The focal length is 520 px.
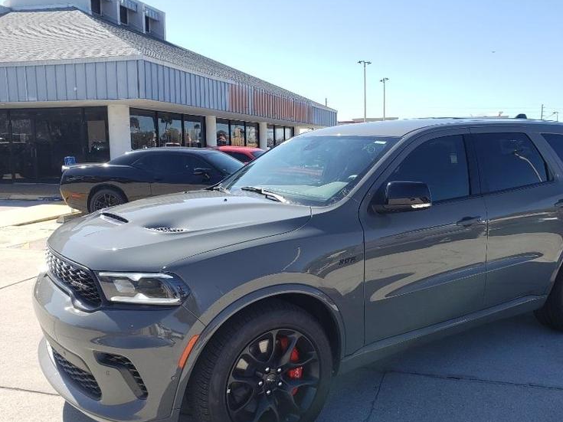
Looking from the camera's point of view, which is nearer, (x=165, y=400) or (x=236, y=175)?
(x=165, y=400)

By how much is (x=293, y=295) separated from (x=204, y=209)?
0.80 m

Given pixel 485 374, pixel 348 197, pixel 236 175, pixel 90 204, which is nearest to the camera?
pixel 348 197

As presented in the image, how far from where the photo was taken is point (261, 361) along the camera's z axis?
2.65 metres

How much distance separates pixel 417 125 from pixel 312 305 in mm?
1581

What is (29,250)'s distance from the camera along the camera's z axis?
7954 mm

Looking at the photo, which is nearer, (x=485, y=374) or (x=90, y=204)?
(x=485, y=374)

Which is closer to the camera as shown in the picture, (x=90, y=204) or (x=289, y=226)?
(x=289, y=226)

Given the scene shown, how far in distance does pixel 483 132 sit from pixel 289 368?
2312mm

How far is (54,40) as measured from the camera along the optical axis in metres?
19.5

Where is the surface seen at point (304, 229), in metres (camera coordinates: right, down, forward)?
(0.12, 0.10, 2.76)

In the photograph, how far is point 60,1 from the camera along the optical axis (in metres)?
25.2

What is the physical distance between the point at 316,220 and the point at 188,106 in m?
17.6

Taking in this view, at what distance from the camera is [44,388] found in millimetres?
3554

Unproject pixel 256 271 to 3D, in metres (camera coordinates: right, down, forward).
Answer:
(-0.12, 0.30, 2.52)

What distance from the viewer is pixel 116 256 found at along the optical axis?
8.33 feet

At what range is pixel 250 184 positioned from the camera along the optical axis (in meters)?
3.81

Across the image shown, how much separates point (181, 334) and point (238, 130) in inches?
1080

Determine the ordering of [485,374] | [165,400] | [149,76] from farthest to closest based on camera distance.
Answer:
[149,76] > [485,374] > [165,400]

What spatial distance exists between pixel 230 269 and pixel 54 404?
176cm

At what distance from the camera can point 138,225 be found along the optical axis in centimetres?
291

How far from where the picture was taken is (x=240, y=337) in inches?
98.3

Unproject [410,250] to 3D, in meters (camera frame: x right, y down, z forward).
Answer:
(0.79, 0.24, 3.09)
